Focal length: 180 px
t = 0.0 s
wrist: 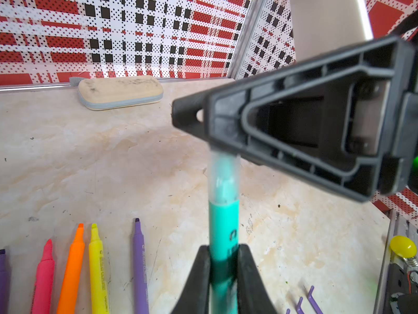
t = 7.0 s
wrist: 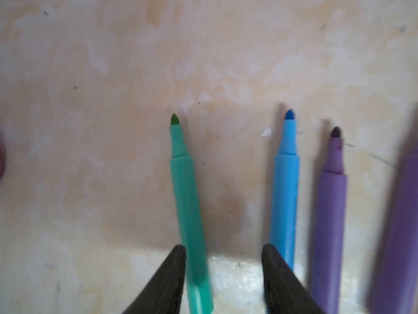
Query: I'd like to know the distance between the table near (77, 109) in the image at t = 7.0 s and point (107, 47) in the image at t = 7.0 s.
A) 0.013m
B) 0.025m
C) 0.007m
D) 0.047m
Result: D
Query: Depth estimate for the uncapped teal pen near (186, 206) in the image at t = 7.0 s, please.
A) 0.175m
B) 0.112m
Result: B
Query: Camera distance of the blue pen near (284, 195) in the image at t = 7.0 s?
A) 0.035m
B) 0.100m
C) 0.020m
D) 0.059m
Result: B
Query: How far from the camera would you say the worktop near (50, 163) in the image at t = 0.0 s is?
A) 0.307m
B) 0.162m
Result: A
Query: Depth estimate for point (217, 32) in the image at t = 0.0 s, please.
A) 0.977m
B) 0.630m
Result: B
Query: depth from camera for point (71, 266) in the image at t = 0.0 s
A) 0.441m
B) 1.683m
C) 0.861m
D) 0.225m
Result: D
